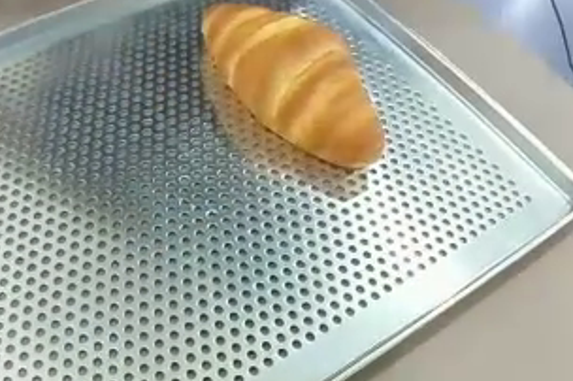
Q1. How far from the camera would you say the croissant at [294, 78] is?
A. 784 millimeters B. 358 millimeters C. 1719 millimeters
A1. B

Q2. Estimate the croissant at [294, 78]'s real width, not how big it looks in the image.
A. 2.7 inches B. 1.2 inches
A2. A

